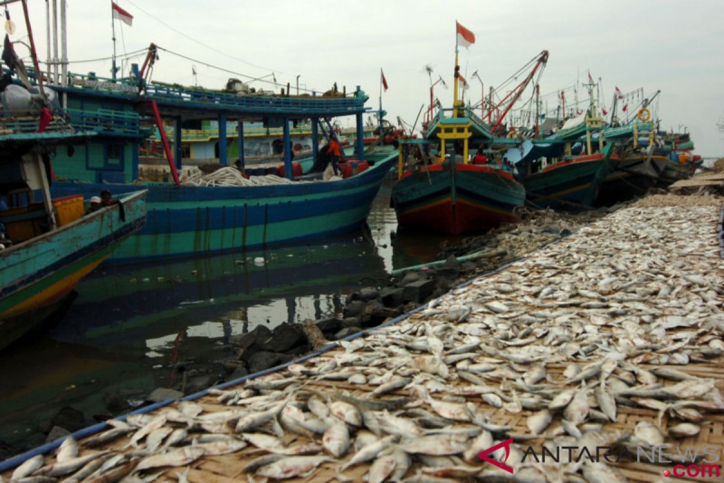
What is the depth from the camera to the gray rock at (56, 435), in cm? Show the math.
Opposite edges: (46, 441), (70, 432)
Physical span across the line of sight ≈ 24.8 cm
Span in the image = √((70 − 46)² + (441 − 432)²) = 26 px
Focal length ≈ 570 px
Depth = focal length × physical span ÷ span in the image = 570 × 24.8 ÷ 26 = 543.7 cm
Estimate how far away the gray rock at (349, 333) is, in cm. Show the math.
Opposite edges: (335, 338), (360, 328)
Physical span across the line of sight ≈ 37.2 cm
Span in the image = √((360 − 335)² + (338 − 328)²) = 27 px
Depth = focal length × physical span ÷ span in the image = 570 × 37.2 ÷ 27 = 785.3 cm
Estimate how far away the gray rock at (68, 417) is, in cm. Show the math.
Opposite edges: (53, 416), (85, 425)
Physical span across the line of sight ≈ 36.7 cm
Span in the image = √((85 − 53)² + (425 − 416)²) = 33 px
Depth = focal length × physical span ÷ span in the image = 570 × 36.7 ÷ 33 = 633.9 cm
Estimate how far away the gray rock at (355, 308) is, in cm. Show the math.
Opposite edges: (343, 308), (365, 304)
Physical span across the line of sight ≈ 39.1 cm
Span in the image = √((365 − 343)² + (308 − 304)²) = 22 px
Depth = focal length × physical span ÷ span in the image = 570 × 39.1 ÷ 22 = 1013.0 cm
